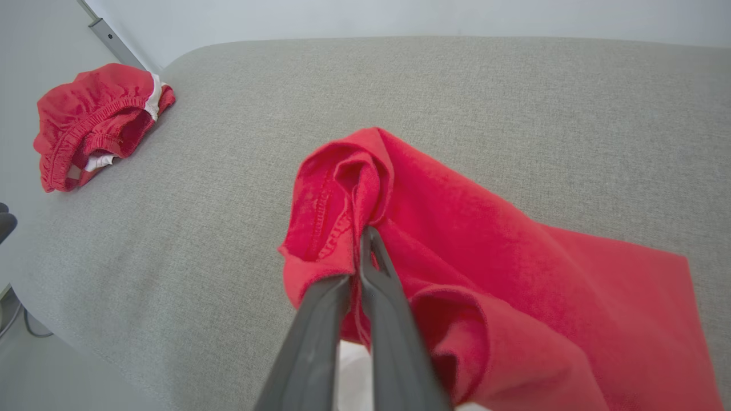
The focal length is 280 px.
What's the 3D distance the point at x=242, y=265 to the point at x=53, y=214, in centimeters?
31.6 cm
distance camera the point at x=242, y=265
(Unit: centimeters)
22.4 cm
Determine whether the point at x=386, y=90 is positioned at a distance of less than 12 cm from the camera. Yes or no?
no
